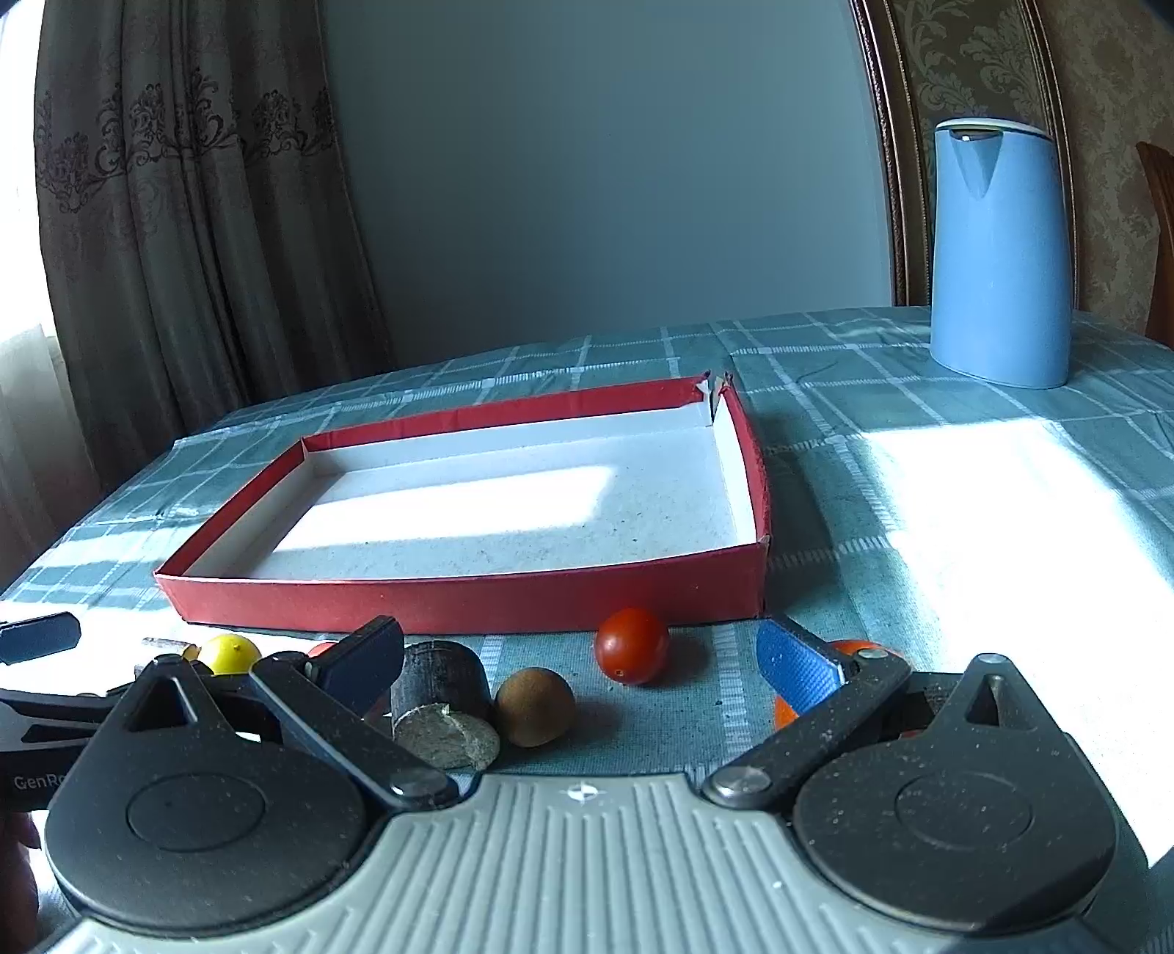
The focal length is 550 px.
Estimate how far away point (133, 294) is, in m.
0.712
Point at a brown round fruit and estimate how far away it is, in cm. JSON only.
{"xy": [536, 700], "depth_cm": 16.0}
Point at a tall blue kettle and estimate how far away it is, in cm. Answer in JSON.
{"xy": [1000, 306], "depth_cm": 33.8}
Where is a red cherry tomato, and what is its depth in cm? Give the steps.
Pixel: (629, 641)
Endpoints: (621, 682), (642, 609)
Apparent size = sqrt((642 - 621)^2 + (682 - 609)^2) = 76 px
True size ≈ 2.6 cm
Distance = focal length * true size / apparent size = 550 * 2.6 / 76 = 18.8 cm
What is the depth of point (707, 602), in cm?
19.6
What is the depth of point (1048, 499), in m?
0.215
